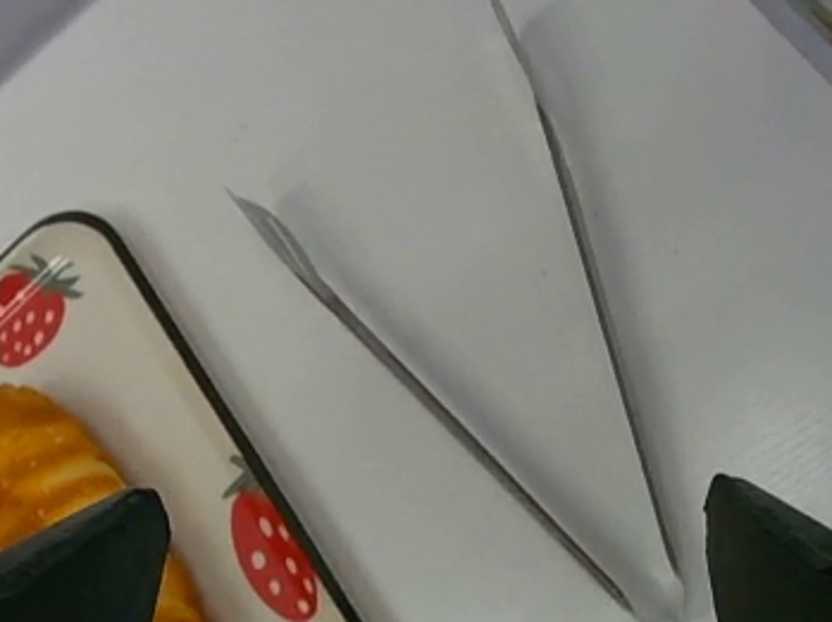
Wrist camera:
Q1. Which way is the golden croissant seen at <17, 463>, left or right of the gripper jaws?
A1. The lateral correction needed for the golden croissant seen at <17, 463> is to the left.

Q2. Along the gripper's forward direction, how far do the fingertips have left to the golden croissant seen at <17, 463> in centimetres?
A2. Along the tool axis, the golden croissant seen at <17, 463> sits beyond the tool tip by 17.0 cm.

